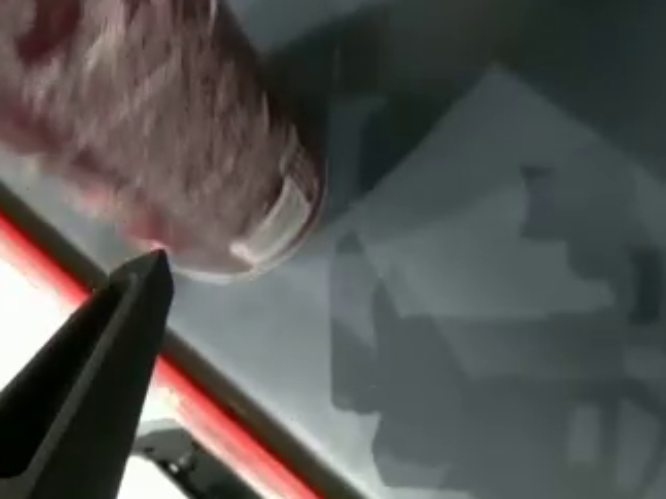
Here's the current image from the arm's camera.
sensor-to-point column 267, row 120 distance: 193 mm
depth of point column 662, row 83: 238 mm
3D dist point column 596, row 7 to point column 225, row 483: 959 mm
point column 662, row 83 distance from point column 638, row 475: 139 mm
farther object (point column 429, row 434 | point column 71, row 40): point column 429, row 434
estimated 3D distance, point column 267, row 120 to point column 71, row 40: 76 mm
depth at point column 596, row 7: 248 mm
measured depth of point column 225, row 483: 1047 mm
